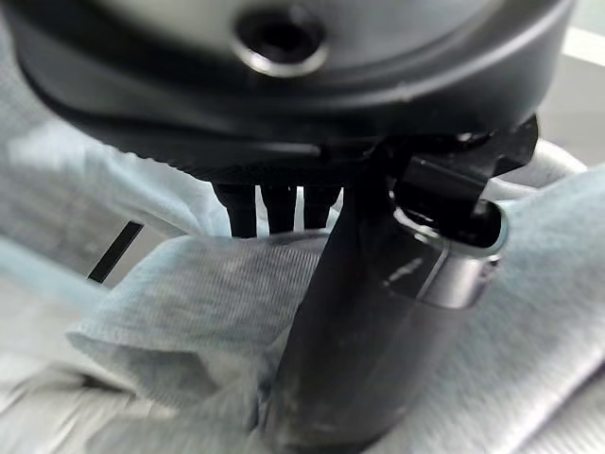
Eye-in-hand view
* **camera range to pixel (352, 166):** 0.068 meters
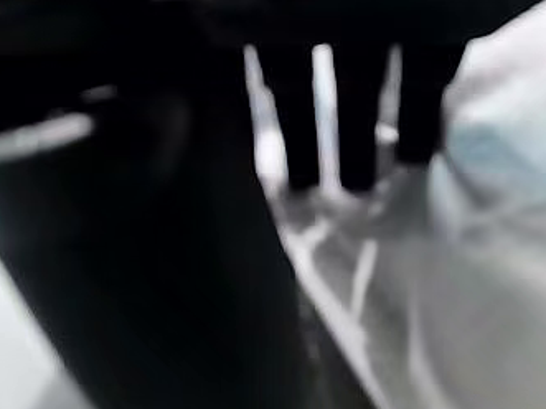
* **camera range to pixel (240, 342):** 0.070 meters
